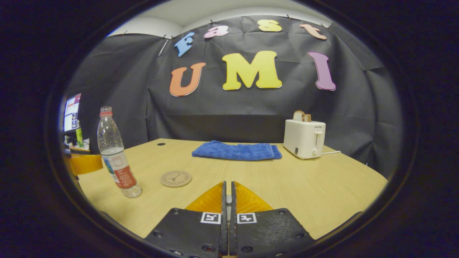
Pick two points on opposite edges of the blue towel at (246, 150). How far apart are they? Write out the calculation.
True size ~ 37.6 cm
Edge pixels: (196, 148), (280, 153)
Size in pixels = sqrt((280 - 196)**2 + (153 - 148)**2) = 84 px
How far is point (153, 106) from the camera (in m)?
0.834
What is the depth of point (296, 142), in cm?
44.1
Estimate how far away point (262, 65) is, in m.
0.554
